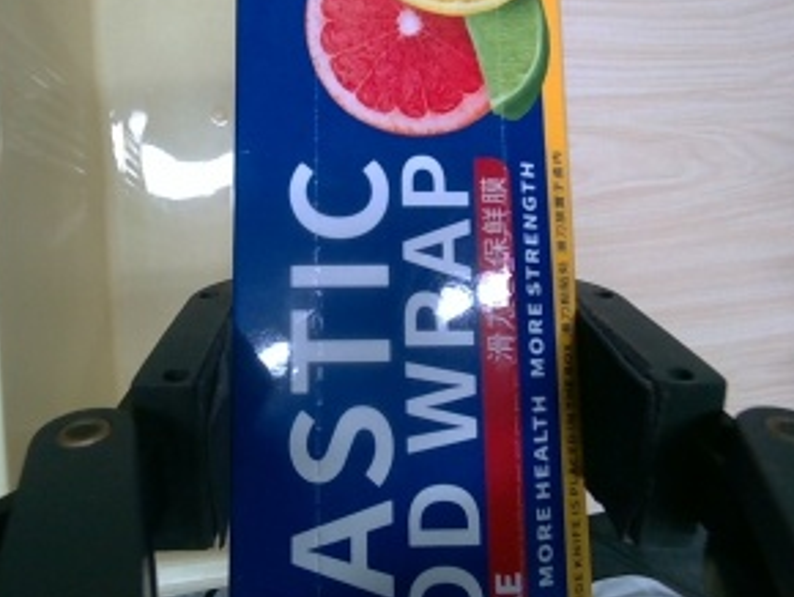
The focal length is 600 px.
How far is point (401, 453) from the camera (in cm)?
8.5
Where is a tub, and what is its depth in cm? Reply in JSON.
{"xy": [146, 149], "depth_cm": 34.9}
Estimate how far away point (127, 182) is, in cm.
34.7
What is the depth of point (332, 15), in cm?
9.2
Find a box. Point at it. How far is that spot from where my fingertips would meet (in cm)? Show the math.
Where the fingertips would meet: at (393, 324), depth ≈ 11.4 cm
Box: at (392, 340), depth ≈ 8.7 cm
Forward = object depth - fingertip depth = 8.7 - 11.4 = -2.7 cm
Right of the fingertips ≈ -0.2 cm
Down from the fingertips ≈ 0.1 cm
Total distance = sqrt(forward^2 + right^2 + down^2) = sqrt((-2.7)^2 + (-0.2)^2 + 0.1^2) = 2.7 cm
